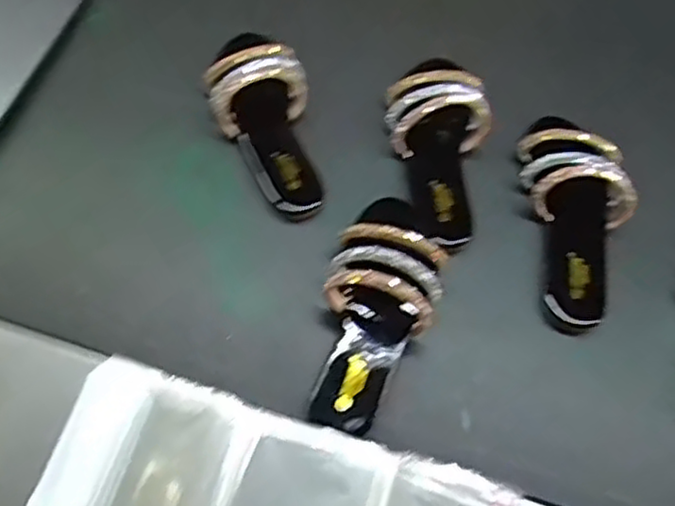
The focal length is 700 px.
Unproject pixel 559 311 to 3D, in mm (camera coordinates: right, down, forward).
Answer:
(215, 56, 693)

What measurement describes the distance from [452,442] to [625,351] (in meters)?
0.202

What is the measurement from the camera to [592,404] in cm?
66.9

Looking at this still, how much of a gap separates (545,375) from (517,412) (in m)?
0.048

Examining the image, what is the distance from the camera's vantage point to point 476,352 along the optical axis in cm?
66.6

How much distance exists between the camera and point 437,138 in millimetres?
760

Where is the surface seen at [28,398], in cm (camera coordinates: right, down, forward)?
(-26.2, 12.4, 58.2)

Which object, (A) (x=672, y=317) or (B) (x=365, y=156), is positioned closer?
(A) (x=672, y=317)

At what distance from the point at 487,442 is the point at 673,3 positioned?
0.841m

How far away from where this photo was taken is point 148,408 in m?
0.568

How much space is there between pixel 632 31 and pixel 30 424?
3.672 feet

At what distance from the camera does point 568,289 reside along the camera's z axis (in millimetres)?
698

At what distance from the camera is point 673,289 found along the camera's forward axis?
0.725 metres

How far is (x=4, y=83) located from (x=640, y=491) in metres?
0.846

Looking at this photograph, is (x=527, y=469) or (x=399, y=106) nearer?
(x=527, y=469)

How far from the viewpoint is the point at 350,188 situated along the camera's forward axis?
76.1cm

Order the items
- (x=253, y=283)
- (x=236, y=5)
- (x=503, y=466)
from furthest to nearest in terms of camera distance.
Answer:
(x=236, y=5) > (x=253, y=283) > (x=503, y=466)

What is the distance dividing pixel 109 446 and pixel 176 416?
0.057m

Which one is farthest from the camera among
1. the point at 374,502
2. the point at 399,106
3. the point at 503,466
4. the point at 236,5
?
the point at 236,5

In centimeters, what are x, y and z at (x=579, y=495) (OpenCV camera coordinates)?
(21.0, 21.1, 62.8)

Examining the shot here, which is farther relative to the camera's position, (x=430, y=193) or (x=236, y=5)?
(x=236, y=5)

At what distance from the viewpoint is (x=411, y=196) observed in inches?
28.76

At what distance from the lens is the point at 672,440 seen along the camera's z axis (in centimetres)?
66.0
